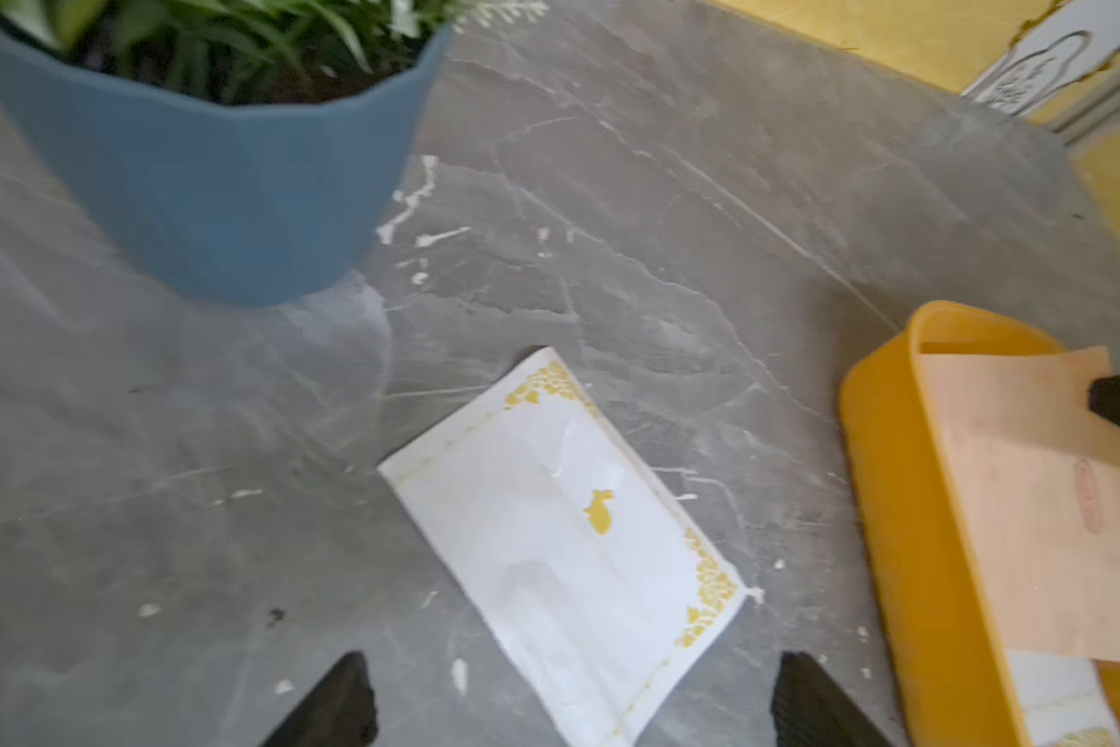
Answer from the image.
Q: Before the grasp: does the stationery paper at pixel [599, 584] fit within a 6.9 inches grip aperture? (yes/no)
A: Yes
Q: The length of the stationery paper at pixel [599, 584] is what (inches)? Just the number.
A: 5.6
Q: The stationery paper at pixel [599, 584] is how far from the camera (inches)? Just the number.
A: 9.6
